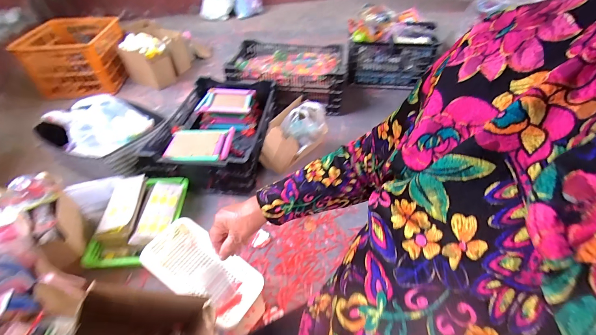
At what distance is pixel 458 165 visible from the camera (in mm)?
172

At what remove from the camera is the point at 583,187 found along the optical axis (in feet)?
0.313

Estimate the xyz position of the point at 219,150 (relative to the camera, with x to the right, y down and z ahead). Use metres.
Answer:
(-0.286, -0.062, 0.973)

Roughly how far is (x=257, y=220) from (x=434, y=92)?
306 mm

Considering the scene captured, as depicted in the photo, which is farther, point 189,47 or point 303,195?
point 189,47

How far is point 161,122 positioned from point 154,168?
0.232 meters

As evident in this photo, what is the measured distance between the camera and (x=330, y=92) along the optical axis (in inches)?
53.84

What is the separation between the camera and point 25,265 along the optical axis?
1.957 ft

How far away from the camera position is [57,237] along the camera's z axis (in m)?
0.692

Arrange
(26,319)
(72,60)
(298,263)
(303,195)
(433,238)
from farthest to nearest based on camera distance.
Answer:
(72,60), (298,263), (26,319), (303,195), (433,238)

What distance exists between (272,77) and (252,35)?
1.434m

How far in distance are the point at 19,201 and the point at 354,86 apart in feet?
5.132

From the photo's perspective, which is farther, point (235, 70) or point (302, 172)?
point (235, 70)

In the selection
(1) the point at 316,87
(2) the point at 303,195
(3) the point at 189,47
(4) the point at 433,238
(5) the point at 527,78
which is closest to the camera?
(5) the point at 527,78

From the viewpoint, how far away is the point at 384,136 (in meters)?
0.298

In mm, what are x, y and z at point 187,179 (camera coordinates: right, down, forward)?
(-420, 46, 1016)

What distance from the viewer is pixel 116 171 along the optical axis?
0.997 m

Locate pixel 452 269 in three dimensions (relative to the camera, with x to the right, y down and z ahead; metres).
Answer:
(0.103, 0.068, 0.178)

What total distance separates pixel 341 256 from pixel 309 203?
1.653ft

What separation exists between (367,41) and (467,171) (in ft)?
5.111

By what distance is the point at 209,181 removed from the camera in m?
1.011

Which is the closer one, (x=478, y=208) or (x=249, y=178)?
(x=478, y=208)

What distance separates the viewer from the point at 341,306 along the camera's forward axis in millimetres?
237
